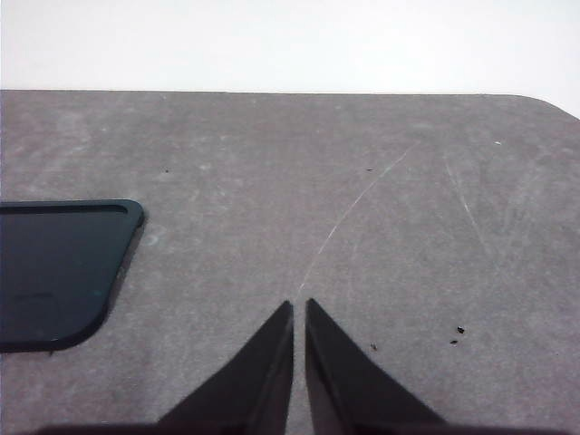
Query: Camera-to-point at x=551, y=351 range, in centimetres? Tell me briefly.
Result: Maybe 26.2 cm.
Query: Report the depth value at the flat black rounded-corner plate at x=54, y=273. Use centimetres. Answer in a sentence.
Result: I'd say 30.0 cm.
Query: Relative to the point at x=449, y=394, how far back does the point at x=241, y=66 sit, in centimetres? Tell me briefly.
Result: by 43.2 cm
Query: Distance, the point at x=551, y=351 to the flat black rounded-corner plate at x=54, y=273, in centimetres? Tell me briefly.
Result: Close to 34.4 cm.
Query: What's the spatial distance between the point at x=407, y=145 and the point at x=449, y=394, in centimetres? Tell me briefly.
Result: About 36.1 cm.
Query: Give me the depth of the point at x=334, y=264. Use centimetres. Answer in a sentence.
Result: Its depth is about 32.6 cm.
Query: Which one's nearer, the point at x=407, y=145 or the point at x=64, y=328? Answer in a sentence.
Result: The point at x=64, y=328 is in front.
